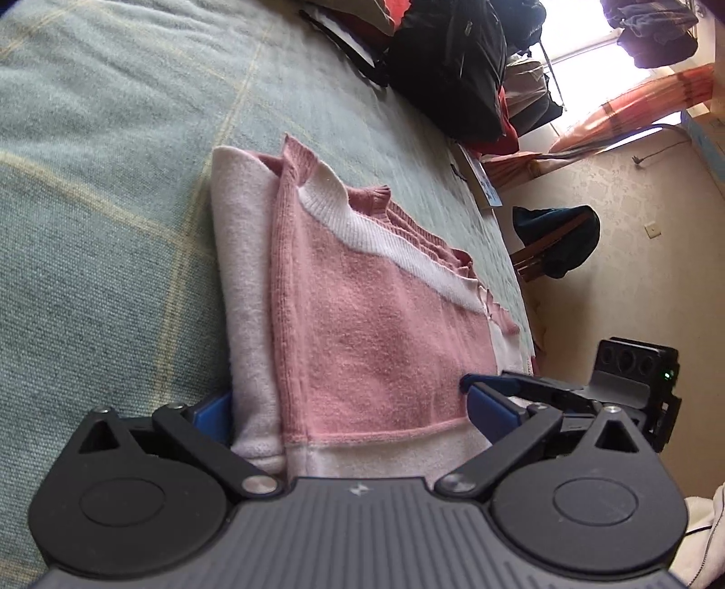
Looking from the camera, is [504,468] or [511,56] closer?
[504,468]

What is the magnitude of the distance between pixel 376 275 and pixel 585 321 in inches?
71.23

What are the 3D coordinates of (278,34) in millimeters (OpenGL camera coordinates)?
(-94, 316, -291)

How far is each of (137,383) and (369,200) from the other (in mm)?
224

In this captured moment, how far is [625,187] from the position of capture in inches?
58.34

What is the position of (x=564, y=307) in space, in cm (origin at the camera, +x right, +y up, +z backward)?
(115.4, -0.9, -165.0)

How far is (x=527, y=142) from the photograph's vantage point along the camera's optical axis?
201.1cm

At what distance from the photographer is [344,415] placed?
16.3 centimetres

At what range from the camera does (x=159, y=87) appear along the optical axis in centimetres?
14.3

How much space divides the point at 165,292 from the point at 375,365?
0.395 feet

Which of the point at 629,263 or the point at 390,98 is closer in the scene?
the point at 390,98

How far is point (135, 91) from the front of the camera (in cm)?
12.8

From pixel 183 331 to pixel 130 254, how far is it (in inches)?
1.55

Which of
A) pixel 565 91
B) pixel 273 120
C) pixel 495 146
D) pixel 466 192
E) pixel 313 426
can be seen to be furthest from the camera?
pixel 565 91

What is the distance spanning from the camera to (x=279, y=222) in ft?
0.511

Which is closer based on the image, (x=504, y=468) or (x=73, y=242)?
(x=504, y=468)

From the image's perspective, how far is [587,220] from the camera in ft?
4.050

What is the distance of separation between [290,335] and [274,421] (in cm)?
3.8

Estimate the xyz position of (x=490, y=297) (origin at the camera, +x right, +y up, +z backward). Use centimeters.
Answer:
(17.7, 1.1, -43.2)

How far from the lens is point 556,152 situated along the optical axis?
5.957ft

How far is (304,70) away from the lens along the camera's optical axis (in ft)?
1.000

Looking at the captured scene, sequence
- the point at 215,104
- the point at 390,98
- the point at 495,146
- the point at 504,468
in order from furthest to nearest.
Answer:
the point at 495,146
the point at 390,98
the point at 215,104
the point at 504,468

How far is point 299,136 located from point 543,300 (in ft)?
6.137
